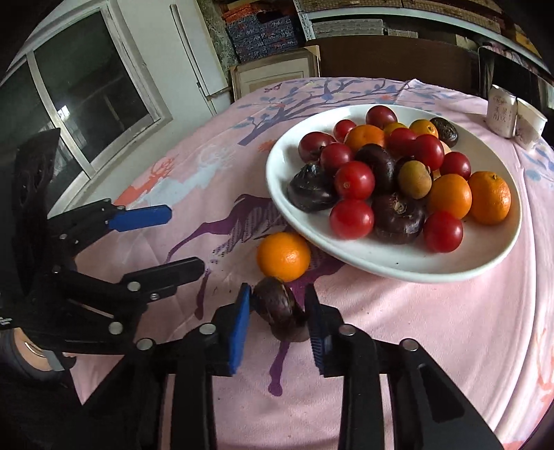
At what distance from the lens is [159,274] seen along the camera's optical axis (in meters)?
0.109

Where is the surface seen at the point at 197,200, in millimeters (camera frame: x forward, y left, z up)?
(254, 102, 45)

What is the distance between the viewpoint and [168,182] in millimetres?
311

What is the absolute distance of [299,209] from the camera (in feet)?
0.545

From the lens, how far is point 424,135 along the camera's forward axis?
5.08 inches

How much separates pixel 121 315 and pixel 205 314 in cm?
8.3

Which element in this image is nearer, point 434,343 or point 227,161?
point 434,343

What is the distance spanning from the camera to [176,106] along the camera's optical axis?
1.050m

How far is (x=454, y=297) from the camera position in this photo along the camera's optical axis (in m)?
0.106

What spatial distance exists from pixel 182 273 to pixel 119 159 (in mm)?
1236

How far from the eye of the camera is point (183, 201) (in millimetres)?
264

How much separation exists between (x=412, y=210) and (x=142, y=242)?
29.3 cm

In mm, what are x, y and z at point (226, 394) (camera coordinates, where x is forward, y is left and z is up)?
(110, 34, -105)

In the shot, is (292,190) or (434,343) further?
(292,190)

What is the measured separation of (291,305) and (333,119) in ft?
0.777

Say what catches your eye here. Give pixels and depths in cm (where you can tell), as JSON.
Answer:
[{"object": "plate", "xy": [387, 266]}, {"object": "dark chestnut", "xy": [282, 311], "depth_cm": 10.7}]

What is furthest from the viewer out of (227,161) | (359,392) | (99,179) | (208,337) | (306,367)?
(99,179)

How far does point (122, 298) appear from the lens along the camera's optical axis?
0.279 ft
